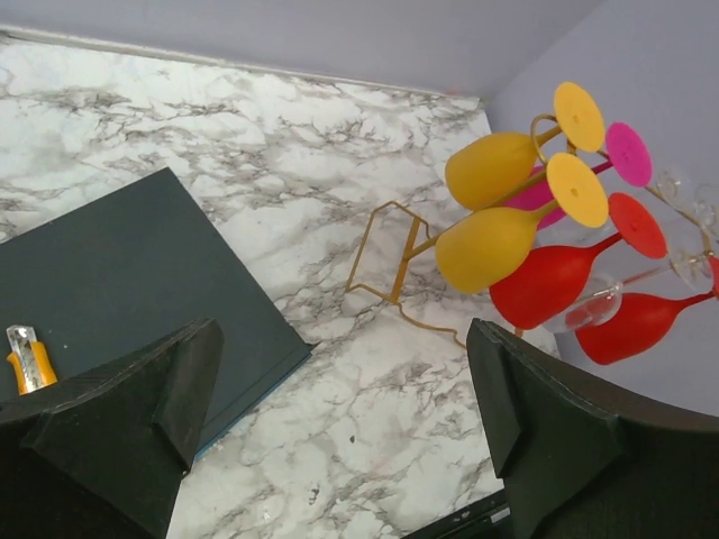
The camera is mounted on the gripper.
Is the orange utility knife further left than the gripper is? (yes/no)
Yes.
How far is the orange utility knife in front of your fingers, counting only the direction they point in centimeters?
11.8
